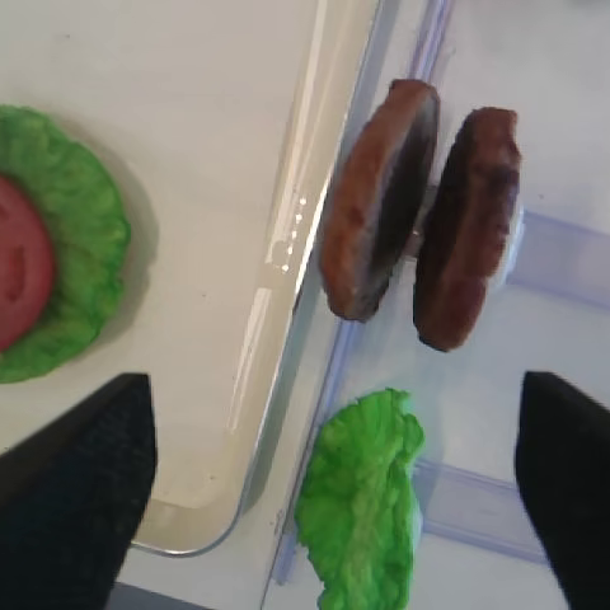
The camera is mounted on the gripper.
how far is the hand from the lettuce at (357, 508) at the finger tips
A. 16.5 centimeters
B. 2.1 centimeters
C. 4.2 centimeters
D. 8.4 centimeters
A
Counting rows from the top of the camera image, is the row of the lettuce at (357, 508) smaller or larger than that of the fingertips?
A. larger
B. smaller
A
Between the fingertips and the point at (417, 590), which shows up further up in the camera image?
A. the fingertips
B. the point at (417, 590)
A
